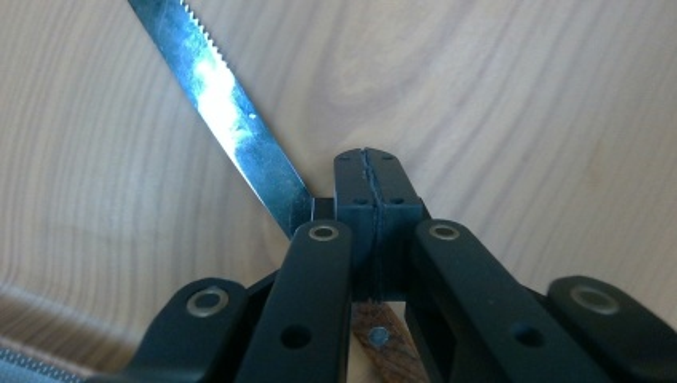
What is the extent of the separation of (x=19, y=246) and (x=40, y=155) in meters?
0.030

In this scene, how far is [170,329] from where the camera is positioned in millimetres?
53

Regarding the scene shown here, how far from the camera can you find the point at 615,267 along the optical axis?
0.115m

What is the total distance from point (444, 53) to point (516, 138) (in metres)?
0.036

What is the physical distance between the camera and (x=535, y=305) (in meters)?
0.054

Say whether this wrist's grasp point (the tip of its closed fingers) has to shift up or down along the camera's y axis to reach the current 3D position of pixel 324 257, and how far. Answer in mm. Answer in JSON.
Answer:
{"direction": "down", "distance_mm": 17}

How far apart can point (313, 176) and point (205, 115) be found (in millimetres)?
38

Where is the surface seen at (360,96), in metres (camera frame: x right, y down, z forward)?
(0.007, -0.030, 0.108)

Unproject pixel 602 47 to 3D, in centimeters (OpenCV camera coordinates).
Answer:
(8.4, -4.6, 11.0)

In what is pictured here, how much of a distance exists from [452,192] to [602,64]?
6.3cm

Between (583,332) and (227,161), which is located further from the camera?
(227,161)

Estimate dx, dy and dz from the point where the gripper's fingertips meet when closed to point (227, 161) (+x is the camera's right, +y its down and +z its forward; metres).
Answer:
(-0.040, -0.005, 0.001)

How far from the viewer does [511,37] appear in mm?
109

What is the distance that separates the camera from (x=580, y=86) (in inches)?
4.34

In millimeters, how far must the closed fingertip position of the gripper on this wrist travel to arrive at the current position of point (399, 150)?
17

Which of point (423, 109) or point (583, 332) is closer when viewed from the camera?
point (583, 332)

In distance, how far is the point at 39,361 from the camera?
0.337 feet

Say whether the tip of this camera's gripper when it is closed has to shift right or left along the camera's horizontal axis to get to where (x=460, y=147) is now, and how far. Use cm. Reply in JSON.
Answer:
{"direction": "right", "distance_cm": 3.4}

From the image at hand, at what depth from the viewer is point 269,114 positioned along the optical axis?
4.25 inches

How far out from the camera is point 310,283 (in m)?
0.060

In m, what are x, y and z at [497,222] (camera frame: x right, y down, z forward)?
(0.052, 0.010, 0.113)

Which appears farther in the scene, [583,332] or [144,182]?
[144,182]

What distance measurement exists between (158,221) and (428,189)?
8.6cm

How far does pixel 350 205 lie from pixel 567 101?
0.277 ft

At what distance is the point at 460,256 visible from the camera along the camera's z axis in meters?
0.067
